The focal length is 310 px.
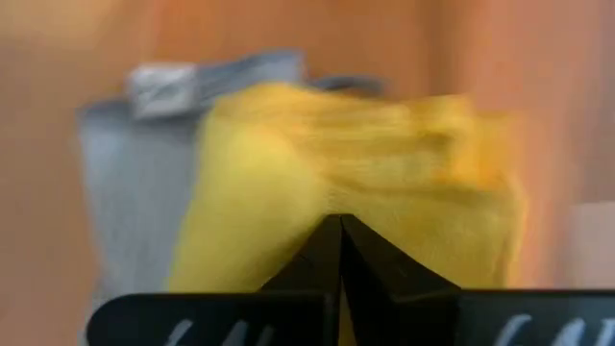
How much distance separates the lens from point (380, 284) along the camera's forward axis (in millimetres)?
62

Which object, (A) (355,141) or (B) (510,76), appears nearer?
(A) (355,141)

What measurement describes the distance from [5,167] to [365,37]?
0.224 metres

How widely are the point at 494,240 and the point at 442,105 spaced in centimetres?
5.4

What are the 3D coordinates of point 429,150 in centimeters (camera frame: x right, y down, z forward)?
(4.4, -0.9, 11.5)

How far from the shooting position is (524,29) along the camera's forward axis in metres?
0.135

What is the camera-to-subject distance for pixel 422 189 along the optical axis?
0.114 m

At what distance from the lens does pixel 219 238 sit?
11.2cm

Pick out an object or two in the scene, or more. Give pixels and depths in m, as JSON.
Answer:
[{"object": "folded yellow towel", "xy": [356, 183], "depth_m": 0.114}, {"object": "grey towel", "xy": [135, 183], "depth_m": 0.137}]

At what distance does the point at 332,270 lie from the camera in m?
0.066

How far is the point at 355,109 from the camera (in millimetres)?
118

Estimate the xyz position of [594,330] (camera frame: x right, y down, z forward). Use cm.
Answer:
(3.2, 1.8, 3.5)

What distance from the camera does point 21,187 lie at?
0.613ft

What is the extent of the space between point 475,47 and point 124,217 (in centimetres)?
17.6

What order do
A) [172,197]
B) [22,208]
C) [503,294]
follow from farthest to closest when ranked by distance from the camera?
[22,208]
[172,197]
[503,294]

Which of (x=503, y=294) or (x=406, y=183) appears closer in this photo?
(x=503, y=294)

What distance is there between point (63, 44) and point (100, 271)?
0.131 m

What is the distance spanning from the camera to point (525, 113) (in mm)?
137
